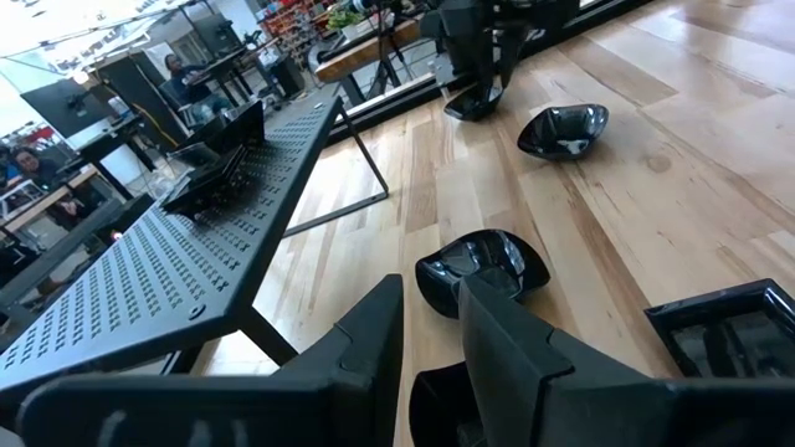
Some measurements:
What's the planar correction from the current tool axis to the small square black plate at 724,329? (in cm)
Move the gripper 15.9cm right and 6.5cm down.
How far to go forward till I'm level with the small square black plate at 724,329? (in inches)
Roughly 3.2in.
